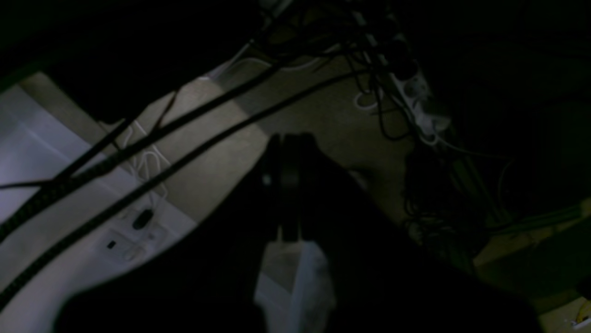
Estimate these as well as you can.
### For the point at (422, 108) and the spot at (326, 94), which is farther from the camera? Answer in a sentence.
Seen from the camera, of the point at (422, 108) and the spot at (326, 94) the further one is the spot at (326, 94).

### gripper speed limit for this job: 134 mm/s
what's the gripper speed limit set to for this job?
the gripper speed limit is 134 mm/s.

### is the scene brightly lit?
no, it's very dark

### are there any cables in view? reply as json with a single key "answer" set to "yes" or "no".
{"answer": "yes"}

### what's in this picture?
a dark, dimly lit view of a floor with tangled black and white cables, a pale surface on the left and a dark gripper shape at the bottom.

